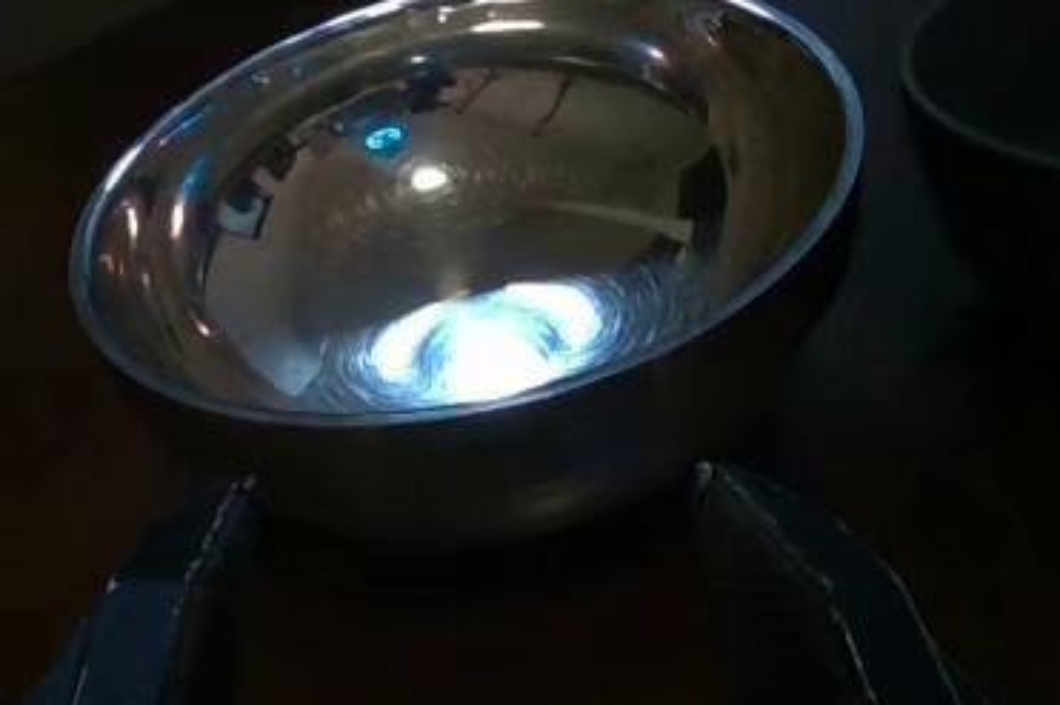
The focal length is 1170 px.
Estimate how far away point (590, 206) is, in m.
0.284
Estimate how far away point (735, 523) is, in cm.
10.2
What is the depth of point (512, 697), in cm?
21.7
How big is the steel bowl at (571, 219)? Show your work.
True size ≈ 14.4 cm
Edge pixels: (146, 399), (854, 101)
Size in the image = √((854 - 146)² + (399 - 101)²) = 768 px
